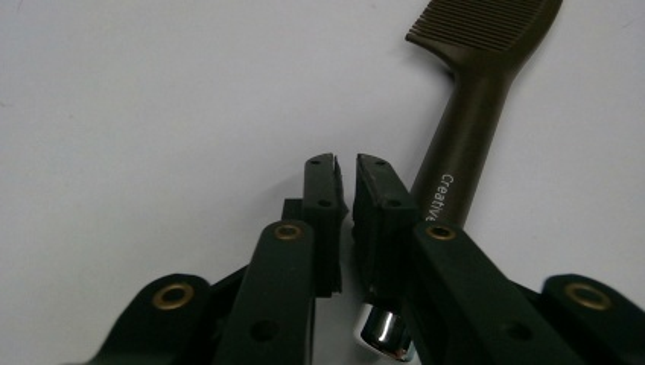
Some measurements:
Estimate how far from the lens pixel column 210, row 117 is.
Around 128 mm.
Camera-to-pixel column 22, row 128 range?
Around 129 mm.
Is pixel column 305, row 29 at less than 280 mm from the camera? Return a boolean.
True
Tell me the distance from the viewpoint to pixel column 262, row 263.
Around 61 mm.
